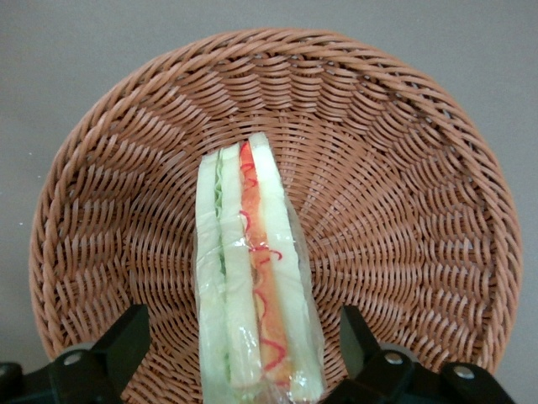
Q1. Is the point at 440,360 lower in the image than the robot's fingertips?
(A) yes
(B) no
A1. A

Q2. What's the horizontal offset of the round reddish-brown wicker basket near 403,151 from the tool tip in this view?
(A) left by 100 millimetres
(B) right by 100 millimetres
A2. B

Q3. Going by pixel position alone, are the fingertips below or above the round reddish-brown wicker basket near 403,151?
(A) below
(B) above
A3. A

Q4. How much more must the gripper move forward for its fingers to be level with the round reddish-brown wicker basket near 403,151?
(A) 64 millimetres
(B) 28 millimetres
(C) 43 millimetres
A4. A

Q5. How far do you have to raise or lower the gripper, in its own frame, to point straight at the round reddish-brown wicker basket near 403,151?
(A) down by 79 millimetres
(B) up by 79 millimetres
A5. B

